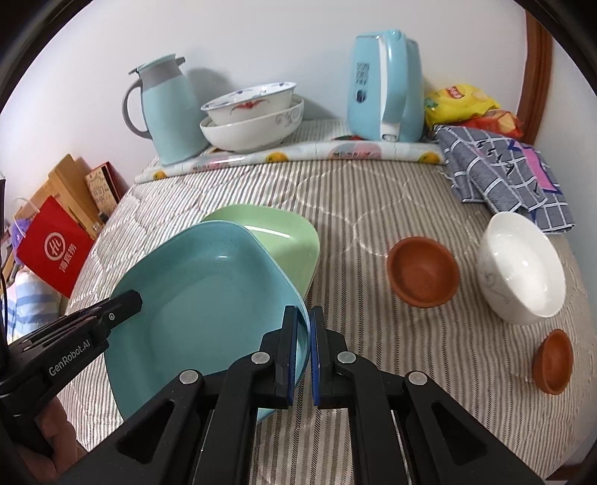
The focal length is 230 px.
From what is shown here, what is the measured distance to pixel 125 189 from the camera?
2.086ft

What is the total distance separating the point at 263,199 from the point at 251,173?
0.243 ft

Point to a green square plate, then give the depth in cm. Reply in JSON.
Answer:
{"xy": [283, 235], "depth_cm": 24.1}

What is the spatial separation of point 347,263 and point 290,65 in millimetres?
433

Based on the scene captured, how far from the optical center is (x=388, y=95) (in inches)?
9.33

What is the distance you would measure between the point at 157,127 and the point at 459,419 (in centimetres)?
53.9

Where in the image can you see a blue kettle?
(384, 86)

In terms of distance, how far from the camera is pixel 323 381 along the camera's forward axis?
7.0 cm

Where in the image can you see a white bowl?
(522,265)

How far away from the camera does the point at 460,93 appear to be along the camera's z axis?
0.961ft

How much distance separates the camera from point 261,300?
0.150 meters

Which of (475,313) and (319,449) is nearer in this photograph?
(319,449)

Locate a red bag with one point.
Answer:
(52, 250)

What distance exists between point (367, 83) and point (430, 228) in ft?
0.810

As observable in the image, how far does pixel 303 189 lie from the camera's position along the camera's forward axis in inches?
12.03

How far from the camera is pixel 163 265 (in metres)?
0.158

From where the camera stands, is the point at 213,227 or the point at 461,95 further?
the point at 461,95

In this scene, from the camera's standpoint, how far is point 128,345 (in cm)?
12.7

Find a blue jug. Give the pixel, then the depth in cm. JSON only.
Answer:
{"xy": [167, 112], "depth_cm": 32.3}

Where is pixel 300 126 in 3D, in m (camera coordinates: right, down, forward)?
(-0.005, -0.270, 0.433)

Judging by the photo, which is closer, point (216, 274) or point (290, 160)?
point (216, 274)

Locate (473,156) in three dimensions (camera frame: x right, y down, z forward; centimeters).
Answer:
(23.2, -13.3, 22.7)

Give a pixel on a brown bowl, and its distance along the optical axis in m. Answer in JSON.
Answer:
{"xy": [424, 272], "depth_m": 0.202}
